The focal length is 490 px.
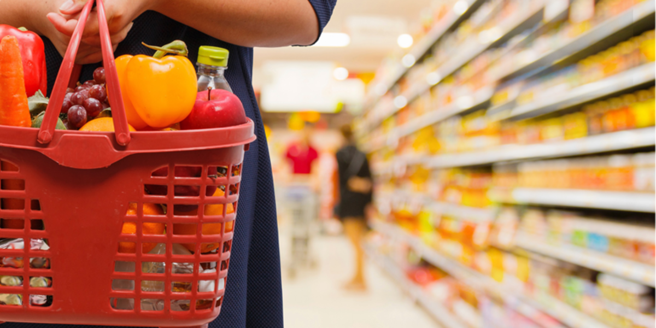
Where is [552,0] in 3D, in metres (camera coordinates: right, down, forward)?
(1.10, -0.80, 2.38)

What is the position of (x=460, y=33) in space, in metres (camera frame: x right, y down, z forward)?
(1.08, -1.06, 3.96)

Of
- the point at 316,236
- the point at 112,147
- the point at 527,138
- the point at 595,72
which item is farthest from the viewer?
the point at 316,236

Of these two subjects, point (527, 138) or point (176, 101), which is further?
point (527, 138)

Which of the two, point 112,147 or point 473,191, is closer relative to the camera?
point 112,147

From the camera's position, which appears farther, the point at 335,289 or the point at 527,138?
the point at 335,289

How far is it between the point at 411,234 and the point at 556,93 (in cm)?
299

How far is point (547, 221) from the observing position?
2.57 meters

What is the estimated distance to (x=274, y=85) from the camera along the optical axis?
30.5ft

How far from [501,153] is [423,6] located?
4936mm

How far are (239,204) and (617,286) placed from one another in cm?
181

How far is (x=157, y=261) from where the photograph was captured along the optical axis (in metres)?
0.51

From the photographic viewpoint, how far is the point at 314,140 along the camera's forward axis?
14.4 m

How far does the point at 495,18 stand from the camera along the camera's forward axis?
3.21m

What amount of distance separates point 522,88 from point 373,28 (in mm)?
4218

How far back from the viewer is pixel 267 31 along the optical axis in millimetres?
747

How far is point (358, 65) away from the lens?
11.0 meters

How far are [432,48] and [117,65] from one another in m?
4.79

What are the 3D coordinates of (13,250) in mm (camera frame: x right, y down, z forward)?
(-325, 89, 503)

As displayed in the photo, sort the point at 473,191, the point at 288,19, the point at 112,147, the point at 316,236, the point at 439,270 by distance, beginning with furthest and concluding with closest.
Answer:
the point at 316,236 → the point at 439,270 → the point at 473,191 → the point at 288,19 → the point at 112,147

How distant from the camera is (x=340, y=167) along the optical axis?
6.09m

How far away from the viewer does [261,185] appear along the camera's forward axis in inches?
35.6

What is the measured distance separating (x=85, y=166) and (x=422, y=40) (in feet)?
15.5
